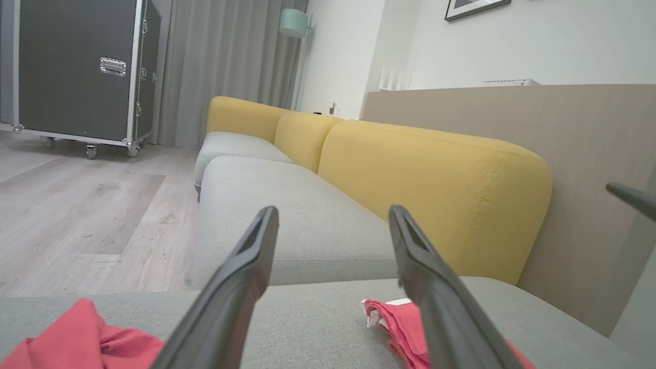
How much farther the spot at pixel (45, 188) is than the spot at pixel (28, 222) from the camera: 33 centimeters.
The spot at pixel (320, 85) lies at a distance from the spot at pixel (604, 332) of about 252 centimeters.
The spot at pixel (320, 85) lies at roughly 270 centimeters from the camera.
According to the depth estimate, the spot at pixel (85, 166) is 186 centimeters from the camera.
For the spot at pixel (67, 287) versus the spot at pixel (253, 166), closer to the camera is the spot at pixel (67, 287).
